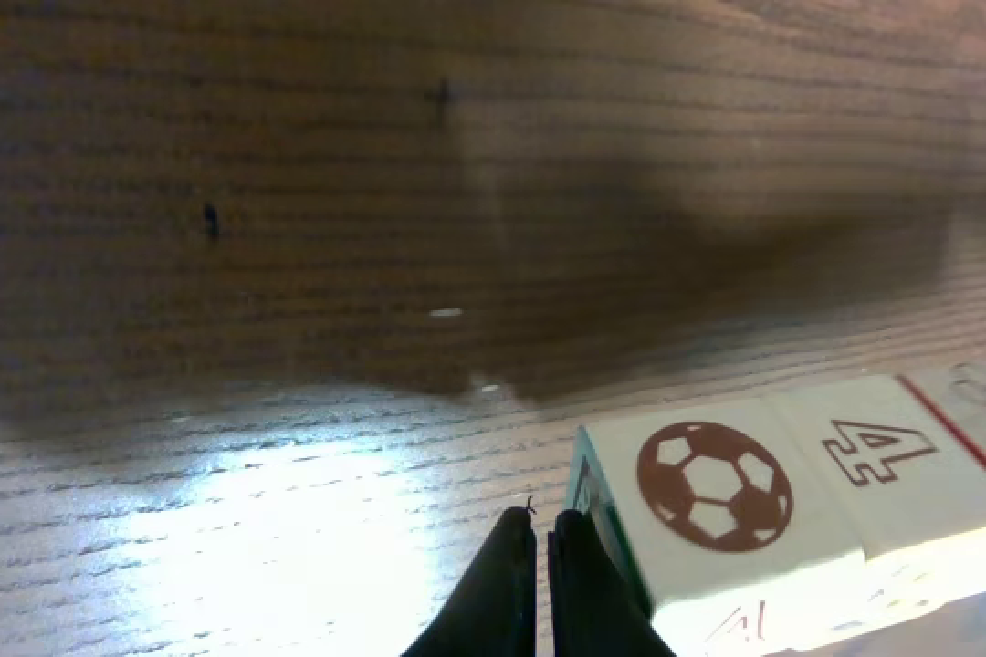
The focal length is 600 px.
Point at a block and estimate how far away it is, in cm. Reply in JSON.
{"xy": [924, 500], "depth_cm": 8.9}
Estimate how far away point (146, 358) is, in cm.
8.7
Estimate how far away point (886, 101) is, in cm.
13.1
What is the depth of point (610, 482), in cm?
8.4
